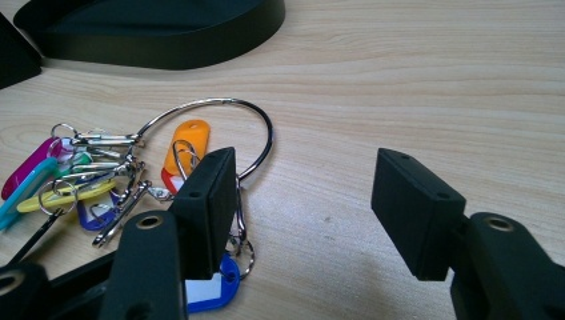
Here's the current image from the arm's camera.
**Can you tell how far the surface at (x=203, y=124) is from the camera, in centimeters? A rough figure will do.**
19

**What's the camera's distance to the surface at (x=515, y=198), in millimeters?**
127

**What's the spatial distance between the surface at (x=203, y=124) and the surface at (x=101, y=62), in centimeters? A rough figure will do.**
15

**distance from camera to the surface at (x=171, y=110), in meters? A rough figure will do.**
0.20

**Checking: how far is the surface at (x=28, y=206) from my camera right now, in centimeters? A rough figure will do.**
14

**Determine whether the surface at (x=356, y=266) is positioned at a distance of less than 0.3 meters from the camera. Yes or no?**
Yes

